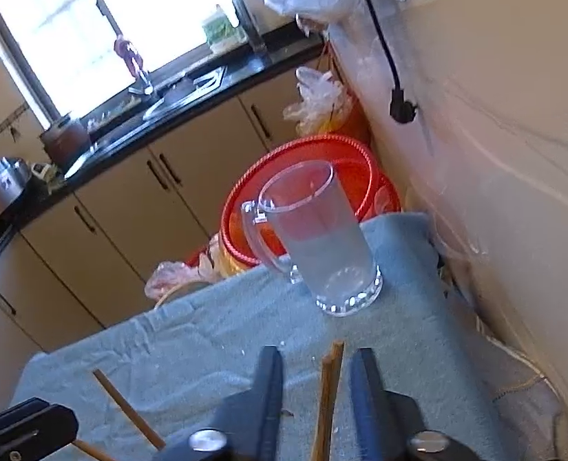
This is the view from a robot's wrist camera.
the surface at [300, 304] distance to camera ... 49 centimeters.
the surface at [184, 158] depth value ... 147 centimeters.
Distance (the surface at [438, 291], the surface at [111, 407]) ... 43 centimeters.
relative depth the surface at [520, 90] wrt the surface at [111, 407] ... -23 centimeters.
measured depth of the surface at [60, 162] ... 177 centimeters.
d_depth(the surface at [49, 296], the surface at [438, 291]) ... 116 centimeters.
